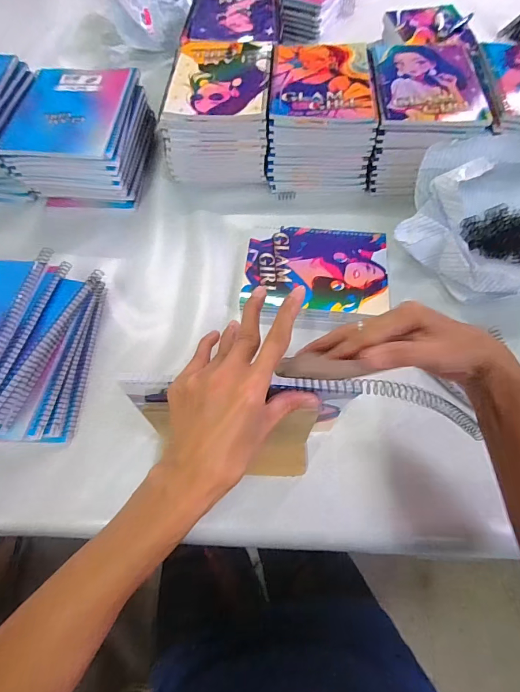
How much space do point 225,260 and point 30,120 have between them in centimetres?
34.4

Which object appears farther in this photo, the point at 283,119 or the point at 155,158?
the point at 155,158

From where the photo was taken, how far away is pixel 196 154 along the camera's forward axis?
590mm

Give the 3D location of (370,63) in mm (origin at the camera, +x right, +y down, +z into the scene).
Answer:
(174, -443, 603)

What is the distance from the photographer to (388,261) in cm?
56.4

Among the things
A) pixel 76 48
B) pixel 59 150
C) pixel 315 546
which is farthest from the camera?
pixel 76 48

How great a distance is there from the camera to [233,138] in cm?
57.0

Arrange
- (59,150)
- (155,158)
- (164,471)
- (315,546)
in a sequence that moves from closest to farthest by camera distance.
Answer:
1. (164,471)
2. (315,546)
3. (59,150)
4. (155,158)

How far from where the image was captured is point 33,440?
402mm

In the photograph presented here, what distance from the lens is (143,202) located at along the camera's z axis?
0.628 m

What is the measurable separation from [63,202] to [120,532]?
578 mm

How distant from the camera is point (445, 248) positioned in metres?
0.520

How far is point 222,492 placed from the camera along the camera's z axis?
0.835 ft

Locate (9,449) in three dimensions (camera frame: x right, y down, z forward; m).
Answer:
(-0.292, 0.121, 0.424)

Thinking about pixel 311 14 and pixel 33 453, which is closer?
pixel 33 453

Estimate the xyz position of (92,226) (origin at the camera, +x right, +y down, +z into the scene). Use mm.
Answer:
(-273, -194, 606)

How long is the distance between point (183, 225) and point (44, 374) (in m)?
0.305

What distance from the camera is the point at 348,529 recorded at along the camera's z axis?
39.8 centimetres

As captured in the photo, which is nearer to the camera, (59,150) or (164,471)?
(164,471)

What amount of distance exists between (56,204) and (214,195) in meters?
0.268

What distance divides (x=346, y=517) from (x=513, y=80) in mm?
663

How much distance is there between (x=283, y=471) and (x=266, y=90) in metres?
0.541

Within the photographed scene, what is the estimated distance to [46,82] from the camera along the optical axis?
1.905ft
